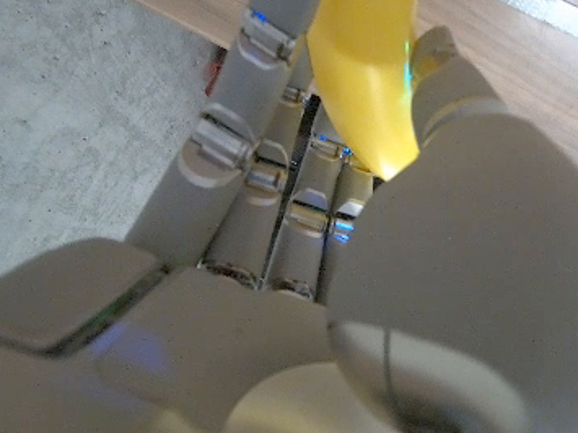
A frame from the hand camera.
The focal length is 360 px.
[request] Is the distance from the camera to the spot at pixel [59, 132] smaller than the distance from the camera to the spot at pixel [551, 93]? (Y/N)
[reply] N.
[request] Less than 39 centimeters from the camera: is that where the spot at pixel [21, 230] is? (Y/N)
[reply] N.
[request] Quick sanity check: the spot at pixel [48, 140] more than 30 centimeters out from the camera? (Y/N)
[reply] Y.
[request] Which is nearer to us in this shot, the spot at pixel [510, 2] or the spot at pixel [132, 91]?
[reply] The spot at pixel [510, 2].
[request] how far between the spot at pixel [510, 2] and the spot at pixel [551, 93]
[reply] About 8.4 centimeters.
[request] Estimate, in the real 3D scene, the distance from the spot at pixel [21, 230] to the spot at pixel [39, 225].
[reply] About 2.8 centimeters.
[request] For this image, is the spot at pixel [39, 225] less than 40 centimeters away from the camera? (Y/N)
[reply] N.
